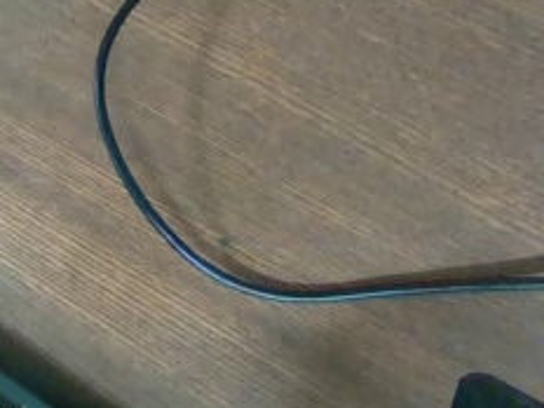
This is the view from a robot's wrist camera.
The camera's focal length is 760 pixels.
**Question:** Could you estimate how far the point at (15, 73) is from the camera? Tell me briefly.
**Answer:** Roughly 32.6 centimeters.

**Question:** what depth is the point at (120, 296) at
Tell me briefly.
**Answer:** The depth is 31.8 centimeters.

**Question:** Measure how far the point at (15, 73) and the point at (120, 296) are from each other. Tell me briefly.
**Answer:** Just about 11.0 centimeters.

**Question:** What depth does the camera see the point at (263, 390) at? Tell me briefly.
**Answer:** Approximately 31.2 centimeters.

